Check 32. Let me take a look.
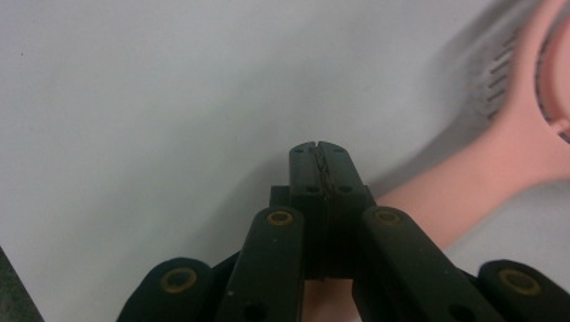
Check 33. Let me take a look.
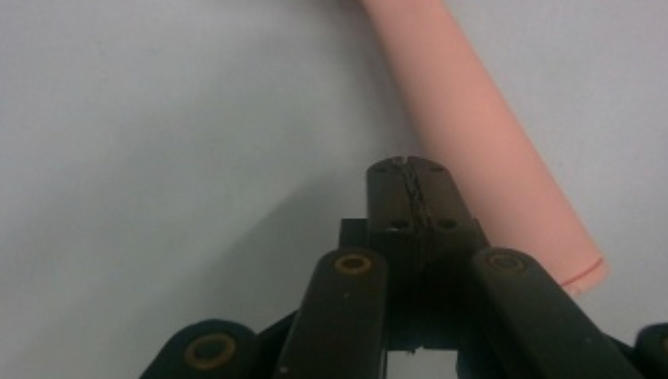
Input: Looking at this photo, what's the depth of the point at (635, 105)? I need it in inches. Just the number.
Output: 5.1
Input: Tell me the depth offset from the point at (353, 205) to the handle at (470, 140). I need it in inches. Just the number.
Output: -1.5
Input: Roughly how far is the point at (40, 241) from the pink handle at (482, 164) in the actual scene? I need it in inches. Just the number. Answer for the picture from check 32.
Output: 7.3
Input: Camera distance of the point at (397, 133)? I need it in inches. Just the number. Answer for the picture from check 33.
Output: 5.3
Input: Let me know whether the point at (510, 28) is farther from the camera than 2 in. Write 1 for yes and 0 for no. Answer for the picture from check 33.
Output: 1
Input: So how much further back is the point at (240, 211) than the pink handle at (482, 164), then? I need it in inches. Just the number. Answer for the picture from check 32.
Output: 1.4
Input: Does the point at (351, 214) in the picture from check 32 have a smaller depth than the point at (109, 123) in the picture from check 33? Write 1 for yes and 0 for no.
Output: 1
